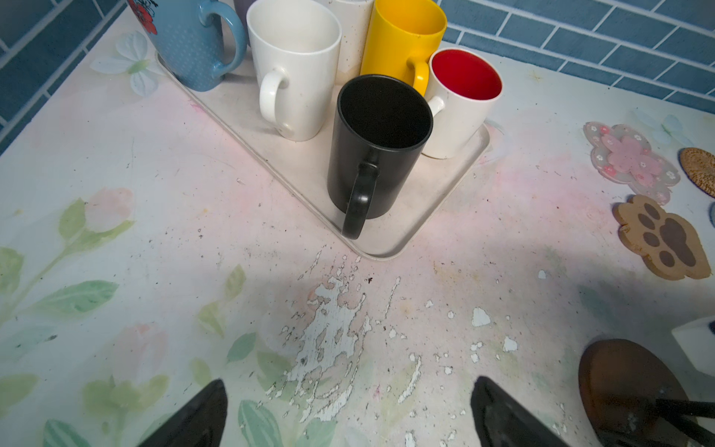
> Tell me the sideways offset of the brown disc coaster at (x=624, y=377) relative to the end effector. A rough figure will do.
right: 11 in
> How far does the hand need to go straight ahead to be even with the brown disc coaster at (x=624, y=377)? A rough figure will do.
roughly 4 in
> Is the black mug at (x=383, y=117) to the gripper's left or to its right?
right
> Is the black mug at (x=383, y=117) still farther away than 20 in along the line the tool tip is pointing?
no
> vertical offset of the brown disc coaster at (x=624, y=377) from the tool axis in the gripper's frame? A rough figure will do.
down: 5 in
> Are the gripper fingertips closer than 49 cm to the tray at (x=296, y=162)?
yes
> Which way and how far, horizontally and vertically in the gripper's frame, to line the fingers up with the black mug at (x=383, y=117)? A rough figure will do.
right: 1 in / up: 3 in
